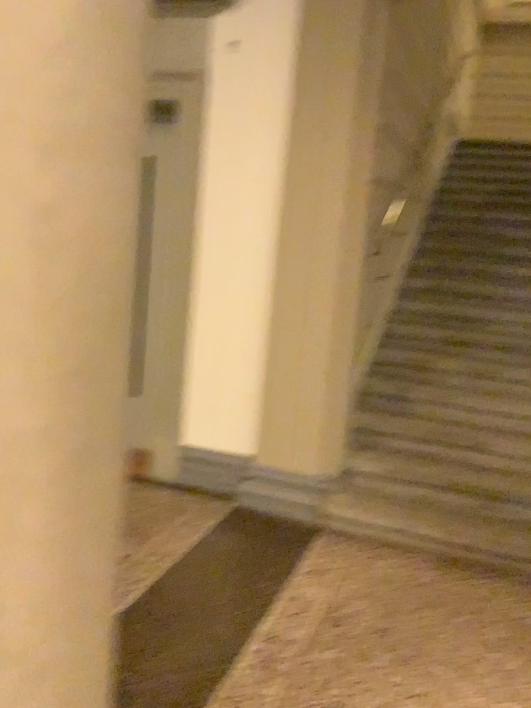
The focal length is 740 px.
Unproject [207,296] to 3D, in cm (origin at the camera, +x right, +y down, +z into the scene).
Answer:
(-32, -32, 408)

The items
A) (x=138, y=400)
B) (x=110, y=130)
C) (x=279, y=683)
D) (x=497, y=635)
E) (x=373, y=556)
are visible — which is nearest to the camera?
(x=110, y=130)

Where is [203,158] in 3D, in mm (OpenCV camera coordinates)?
(-336, -1065, 3969)

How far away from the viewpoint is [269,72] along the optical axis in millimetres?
3812

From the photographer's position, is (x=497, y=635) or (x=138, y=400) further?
(x=138, y=400)

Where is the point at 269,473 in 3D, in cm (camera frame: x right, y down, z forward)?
(2, 64, 400)

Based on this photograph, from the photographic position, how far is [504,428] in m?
4.37

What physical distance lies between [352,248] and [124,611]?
2.13 metres

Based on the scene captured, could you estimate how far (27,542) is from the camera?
156cm

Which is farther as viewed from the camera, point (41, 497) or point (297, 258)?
point (297, 258)

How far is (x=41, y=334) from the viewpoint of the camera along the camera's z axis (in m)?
1.50

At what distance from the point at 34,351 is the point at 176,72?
2875 millimetres

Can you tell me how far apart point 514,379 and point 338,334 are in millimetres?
1532

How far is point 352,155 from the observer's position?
3.76 m

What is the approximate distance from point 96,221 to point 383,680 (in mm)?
1954

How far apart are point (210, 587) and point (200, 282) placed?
166cm

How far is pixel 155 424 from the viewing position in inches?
167

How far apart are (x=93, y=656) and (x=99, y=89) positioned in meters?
1.27

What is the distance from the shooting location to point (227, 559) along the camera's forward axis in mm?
3458

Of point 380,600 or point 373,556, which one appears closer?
point 380,600

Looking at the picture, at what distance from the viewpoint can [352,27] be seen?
3.63 meters

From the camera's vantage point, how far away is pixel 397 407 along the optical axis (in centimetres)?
469

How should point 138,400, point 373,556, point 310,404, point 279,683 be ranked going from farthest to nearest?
point 138,400, point 310,404, point 373,556, point 279,683
